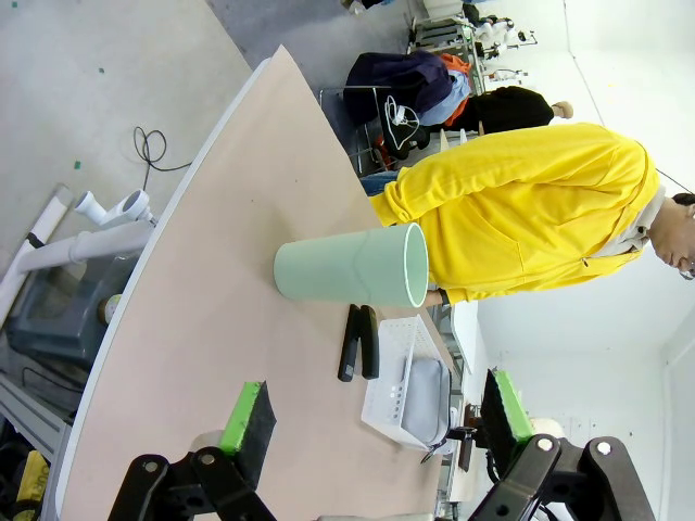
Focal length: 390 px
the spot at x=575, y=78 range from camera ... 3.87 metres
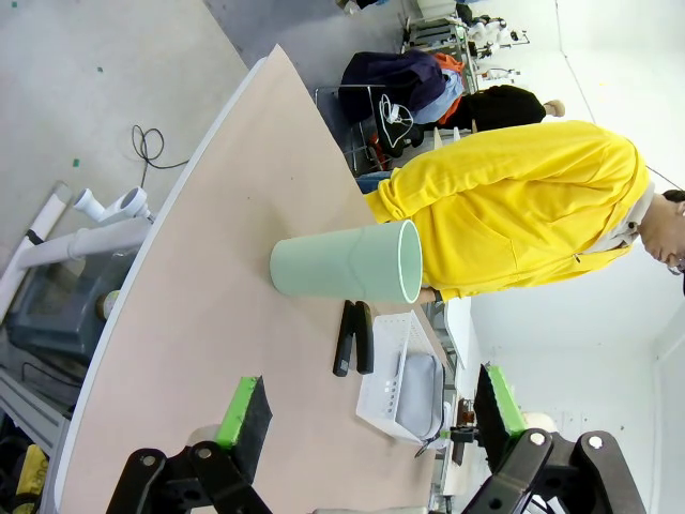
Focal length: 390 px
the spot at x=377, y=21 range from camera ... 3.43 metres
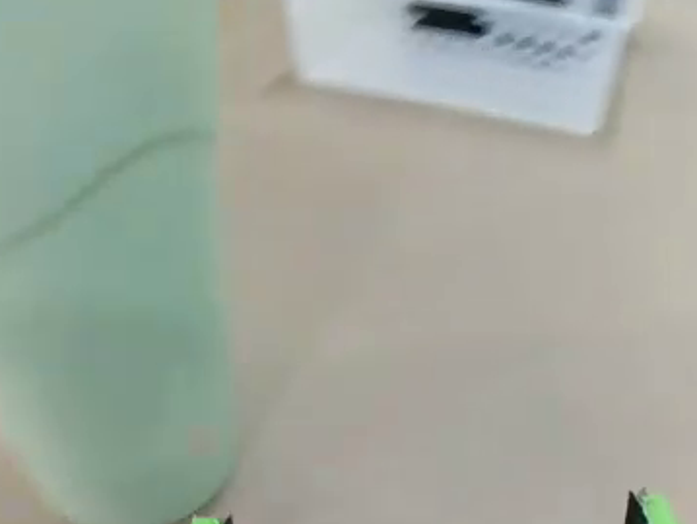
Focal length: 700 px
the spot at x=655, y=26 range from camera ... 0.62 metres
